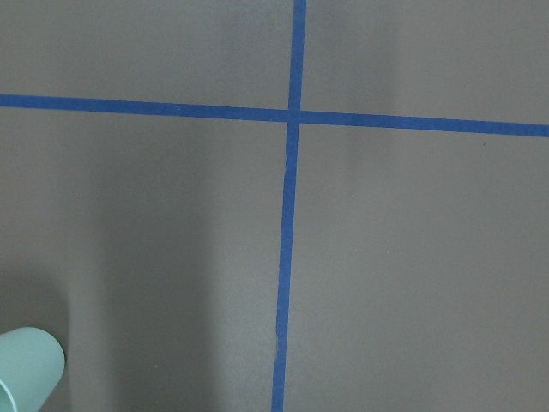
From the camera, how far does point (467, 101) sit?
324 millimetres

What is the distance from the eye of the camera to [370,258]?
0.33 meters

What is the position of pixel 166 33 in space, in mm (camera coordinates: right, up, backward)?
(-85, 135, -313)

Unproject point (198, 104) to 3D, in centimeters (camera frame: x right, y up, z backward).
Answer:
(-6.1, 8.1, -31.8)

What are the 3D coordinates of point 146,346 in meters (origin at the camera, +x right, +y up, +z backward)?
(-0.107, -0.119, -0.331)

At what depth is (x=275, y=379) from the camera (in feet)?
1.10

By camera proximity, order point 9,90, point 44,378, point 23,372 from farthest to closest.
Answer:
1. point 9,90
2. point 44,378
3. point 23,372

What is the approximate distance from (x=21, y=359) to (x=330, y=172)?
26.4 cm

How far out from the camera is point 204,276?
328 mm

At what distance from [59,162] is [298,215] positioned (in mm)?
198

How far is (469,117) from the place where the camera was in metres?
0.33

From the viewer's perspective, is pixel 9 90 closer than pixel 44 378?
No

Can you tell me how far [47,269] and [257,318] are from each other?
0.582ft

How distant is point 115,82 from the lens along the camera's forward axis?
0.32 meters

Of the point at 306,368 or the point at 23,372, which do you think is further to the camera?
the point at 306,368

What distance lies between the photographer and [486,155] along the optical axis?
1.074 feet

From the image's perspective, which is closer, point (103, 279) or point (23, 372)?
point (23, 372)

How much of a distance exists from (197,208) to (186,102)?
85 millimetres

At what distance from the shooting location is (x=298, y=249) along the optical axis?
329 mm

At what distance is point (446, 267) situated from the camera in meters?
0.33

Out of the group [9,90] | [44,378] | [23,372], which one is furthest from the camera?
[9,90]

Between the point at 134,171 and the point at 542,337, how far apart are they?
0.37 meters

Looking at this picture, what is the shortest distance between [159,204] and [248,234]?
0.08m
